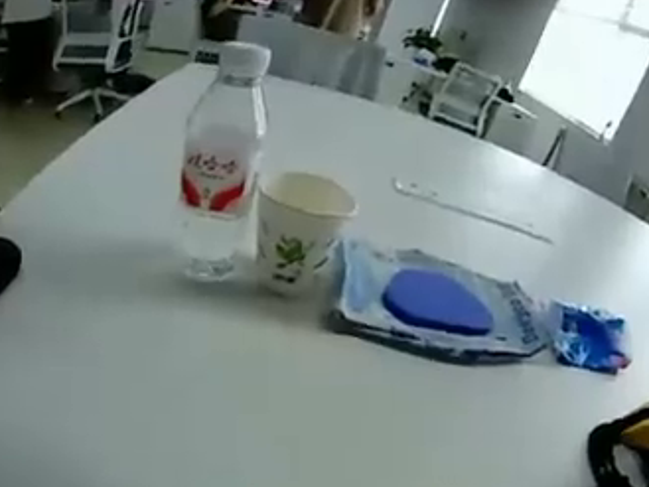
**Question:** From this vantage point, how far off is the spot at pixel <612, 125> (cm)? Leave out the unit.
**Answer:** 274.6

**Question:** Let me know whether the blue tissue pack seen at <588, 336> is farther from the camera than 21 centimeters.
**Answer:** Yes.

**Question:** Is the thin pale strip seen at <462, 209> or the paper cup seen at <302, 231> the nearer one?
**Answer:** paper cup

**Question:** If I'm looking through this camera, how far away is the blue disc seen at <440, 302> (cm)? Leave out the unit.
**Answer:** 35.6

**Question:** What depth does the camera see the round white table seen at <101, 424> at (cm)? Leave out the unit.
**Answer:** 19.0

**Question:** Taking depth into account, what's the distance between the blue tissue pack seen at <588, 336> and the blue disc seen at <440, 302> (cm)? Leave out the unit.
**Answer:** 20.3

